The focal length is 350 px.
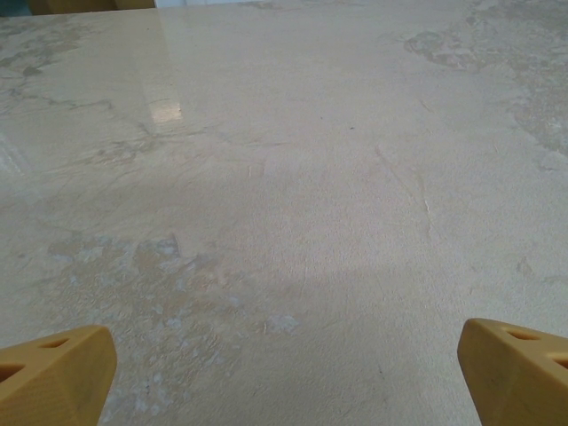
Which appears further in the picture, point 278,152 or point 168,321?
point 278,152

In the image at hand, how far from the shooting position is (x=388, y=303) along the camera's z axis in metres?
0.174

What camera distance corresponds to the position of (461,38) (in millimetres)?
360

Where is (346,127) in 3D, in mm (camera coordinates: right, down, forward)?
(50, -64, 264)

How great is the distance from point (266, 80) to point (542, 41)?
0.968 ft

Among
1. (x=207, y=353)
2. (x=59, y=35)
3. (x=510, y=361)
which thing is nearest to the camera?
(x=510, y=361)

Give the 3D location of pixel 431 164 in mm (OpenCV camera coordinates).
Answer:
(105, -32, 238)

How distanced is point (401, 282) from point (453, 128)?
0.148m

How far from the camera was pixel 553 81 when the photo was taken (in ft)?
1.011

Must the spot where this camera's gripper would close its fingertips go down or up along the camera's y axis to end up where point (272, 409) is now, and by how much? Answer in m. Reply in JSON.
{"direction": "down", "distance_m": 0.049}

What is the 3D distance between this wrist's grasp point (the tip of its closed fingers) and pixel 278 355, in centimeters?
7.2

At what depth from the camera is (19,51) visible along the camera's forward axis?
34.0cm

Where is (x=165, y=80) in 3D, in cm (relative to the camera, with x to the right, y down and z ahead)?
(-10.2, -11.6, 30.6)

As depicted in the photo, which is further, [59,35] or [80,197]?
[59,35]

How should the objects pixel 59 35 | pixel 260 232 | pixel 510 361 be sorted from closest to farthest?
1. pixel 510 361
2. pixel 260 232
3. pixel 59 35

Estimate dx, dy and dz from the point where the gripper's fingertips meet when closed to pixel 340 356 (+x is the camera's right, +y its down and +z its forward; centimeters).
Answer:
(2.7, 3.2, 6.4)

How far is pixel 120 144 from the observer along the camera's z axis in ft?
0.823

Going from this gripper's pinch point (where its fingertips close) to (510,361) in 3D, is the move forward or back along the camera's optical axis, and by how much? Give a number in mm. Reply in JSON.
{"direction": "back", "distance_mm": 21}

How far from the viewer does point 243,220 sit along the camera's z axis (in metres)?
0.207

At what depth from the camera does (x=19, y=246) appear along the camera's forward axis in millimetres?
195

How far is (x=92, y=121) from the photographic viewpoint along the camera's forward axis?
10.55 inches

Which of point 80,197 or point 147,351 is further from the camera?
point 80,197

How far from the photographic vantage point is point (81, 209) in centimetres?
21.2

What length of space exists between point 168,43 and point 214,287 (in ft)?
0.922

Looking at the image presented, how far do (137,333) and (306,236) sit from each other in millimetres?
101

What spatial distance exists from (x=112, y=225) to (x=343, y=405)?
0.516 ft

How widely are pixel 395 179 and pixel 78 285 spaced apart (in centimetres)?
19.8
